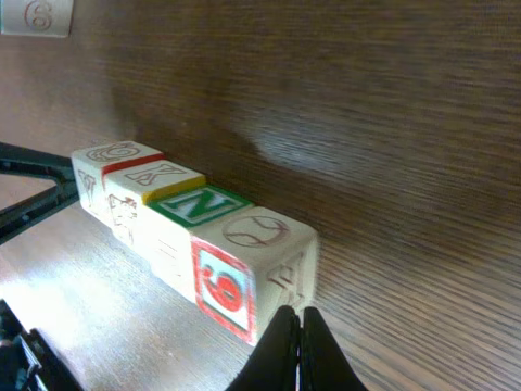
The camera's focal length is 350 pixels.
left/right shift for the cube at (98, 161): Left by 8.6 cm.
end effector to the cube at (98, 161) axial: 7.1 cm.
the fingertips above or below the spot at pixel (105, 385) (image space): Above.
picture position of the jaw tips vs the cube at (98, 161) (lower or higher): Lower.
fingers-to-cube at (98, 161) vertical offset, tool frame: Up by 2.1 cm.
